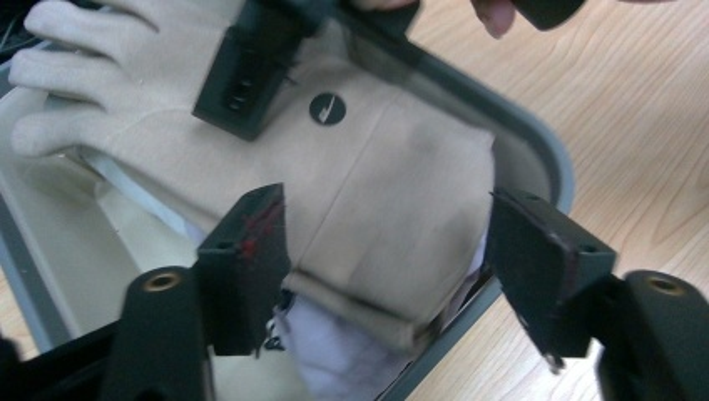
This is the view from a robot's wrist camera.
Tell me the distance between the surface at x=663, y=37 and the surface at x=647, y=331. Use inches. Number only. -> 12.2
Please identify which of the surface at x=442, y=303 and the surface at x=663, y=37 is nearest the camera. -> surface at x=442, y=303
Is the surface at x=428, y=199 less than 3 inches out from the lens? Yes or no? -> No
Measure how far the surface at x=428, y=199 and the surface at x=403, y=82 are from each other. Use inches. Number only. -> 3.7
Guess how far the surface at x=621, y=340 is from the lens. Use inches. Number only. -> 2.4
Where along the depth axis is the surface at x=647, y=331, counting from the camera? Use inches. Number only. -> 2.1
